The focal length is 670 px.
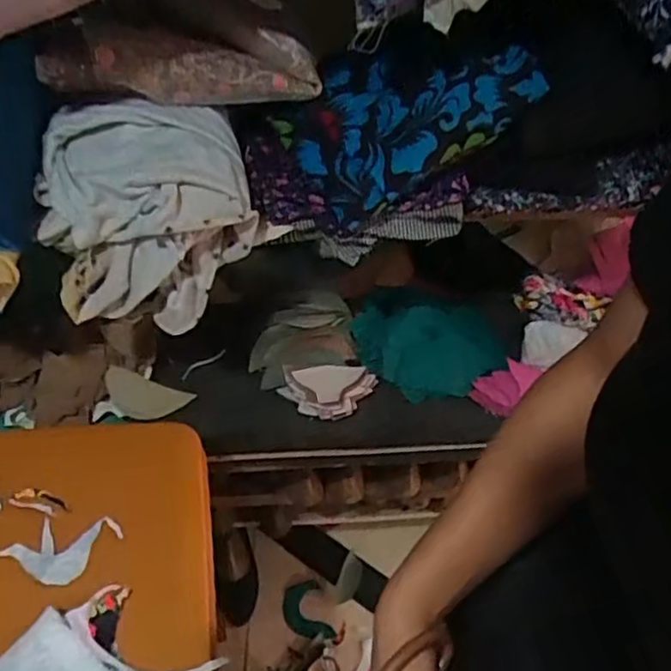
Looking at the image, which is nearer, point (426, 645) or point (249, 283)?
point (426, 645)

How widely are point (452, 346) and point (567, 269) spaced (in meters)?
0.286

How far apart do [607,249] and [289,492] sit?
604 millimetres

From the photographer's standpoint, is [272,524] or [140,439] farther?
[272,524]

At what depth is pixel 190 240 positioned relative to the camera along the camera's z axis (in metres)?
0.598

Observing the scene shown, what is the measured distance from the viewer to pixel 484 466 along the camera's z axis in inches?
16.73

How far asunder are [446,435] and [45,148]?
1.719 ft

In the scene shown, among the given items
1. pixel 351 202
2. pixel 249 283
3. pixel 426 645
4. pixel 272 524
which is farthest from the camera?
pixel 272 524

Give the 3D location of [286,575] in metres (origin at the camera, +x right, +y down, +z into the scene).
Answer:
(-0.097, 0.473, 1.328)

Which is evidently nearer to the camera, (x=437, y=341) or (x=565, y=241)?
(x=437, y=341)

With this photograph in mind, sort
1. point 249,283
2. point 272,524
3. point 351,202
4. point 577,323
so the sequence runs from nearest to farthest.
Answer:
1. point 351,202
2. point 577,323
3. point 249,283
4. point 272,524

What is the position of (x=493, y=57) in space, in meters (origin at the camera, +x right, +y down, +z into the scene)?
(0.141, -0.249, 0.601)

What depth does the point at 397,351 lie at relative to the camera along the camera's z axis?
85.6 centimetres

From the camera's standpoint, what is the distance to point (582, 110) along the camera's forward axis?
62.5 cm

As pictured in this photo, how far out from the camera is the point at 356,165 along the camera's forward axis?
613 mm

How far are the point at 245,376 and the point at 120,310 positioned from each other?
234mm

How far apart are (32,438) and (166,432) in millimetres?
129

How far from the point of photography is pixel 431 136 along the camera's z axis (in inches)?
23.47

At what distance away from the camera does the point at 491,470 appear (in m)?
0.419

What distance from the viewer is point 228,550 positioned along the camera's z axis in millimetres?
1272

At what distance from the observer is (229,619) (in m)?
1.269

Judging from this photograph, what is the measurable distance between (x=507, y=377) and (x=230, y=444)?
34.2 centimetres

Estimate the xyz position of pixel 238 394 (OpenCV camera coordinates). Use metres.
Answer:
(-0.120, 0.072, 0.827)
